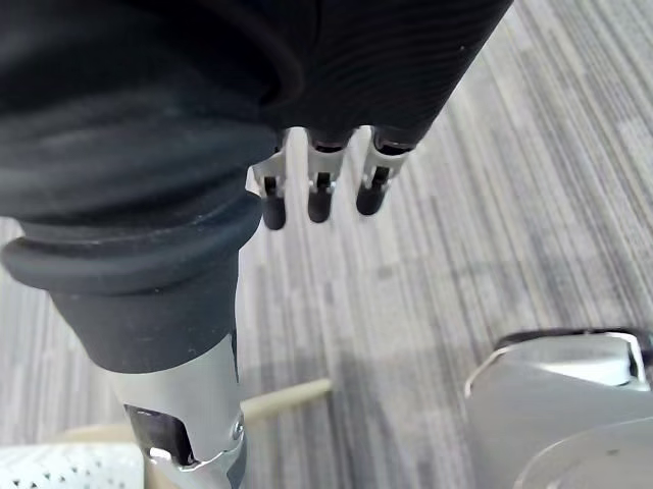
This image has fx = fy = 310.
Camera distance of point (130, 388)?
0.071 metres
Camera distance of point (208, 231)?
0.053 metres
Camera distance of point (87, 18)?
0.034 metres
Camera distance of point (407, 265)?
0.727 metres
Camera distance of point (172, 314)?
0.063 metres
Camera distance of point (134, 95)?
0.041 metres
